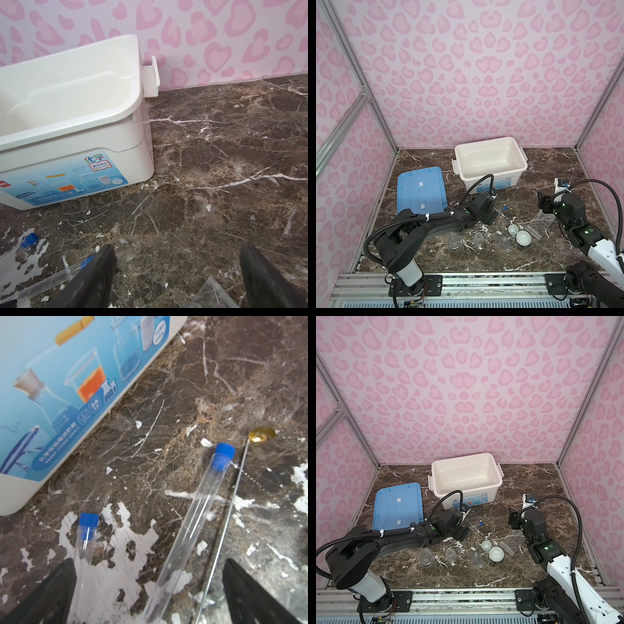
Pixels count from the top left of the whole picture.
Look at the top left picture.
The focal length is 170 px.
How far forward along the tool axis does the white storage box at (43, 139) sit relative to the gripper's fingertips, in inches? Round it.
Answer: 5 inches
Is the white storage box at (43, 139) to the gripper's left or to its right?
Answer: left
